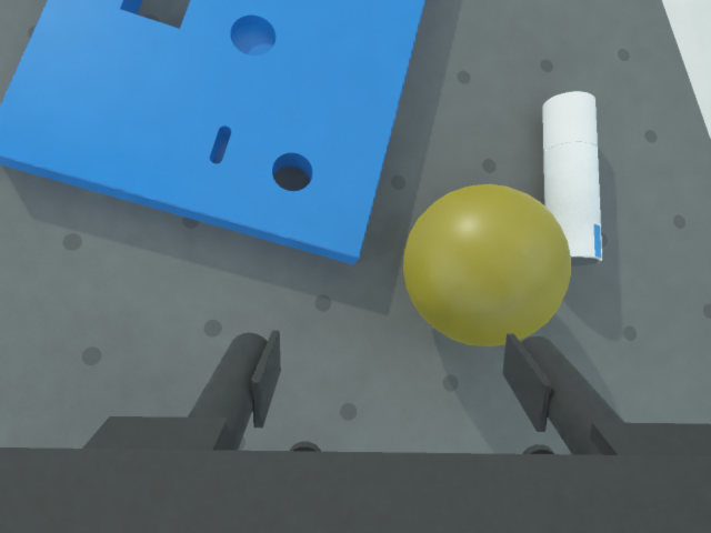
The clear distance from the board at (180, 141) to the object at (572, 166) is 6cm.
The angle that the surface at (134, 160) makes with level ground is 0 degrees.
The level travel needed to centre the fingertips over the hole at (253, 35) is 13cm.
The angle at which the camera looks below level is 76 degrees.
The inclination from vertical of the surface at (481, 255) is 67 degrees.
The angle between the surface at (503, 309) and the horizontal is 37 degrees.
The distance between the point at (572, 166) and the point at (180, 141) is 15cm.
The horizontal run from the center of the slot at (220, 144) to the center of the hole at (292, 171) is 3cm.
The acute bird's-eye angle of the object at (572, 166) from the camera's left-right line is 87 degrees.
